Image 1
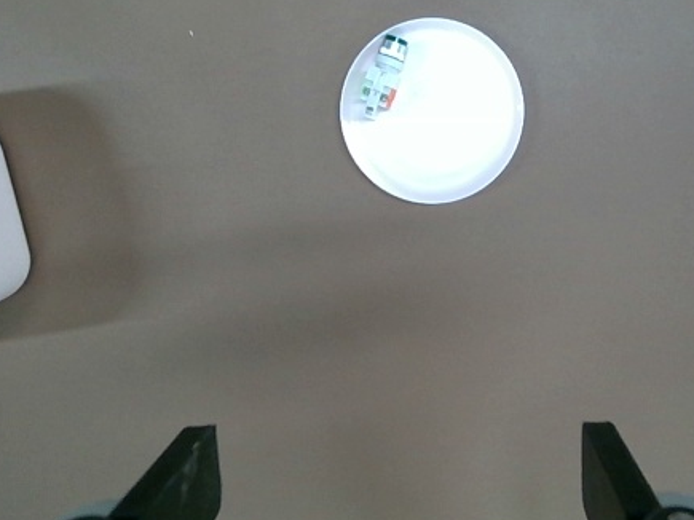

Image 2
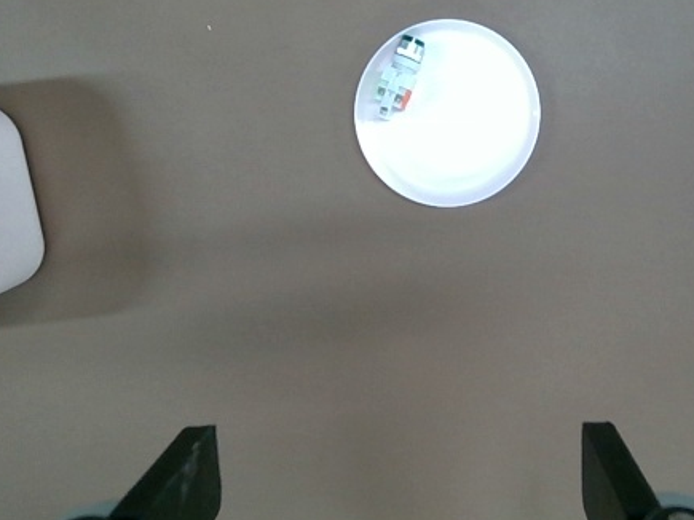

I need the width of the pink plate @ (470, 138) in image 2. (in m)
0.186 m
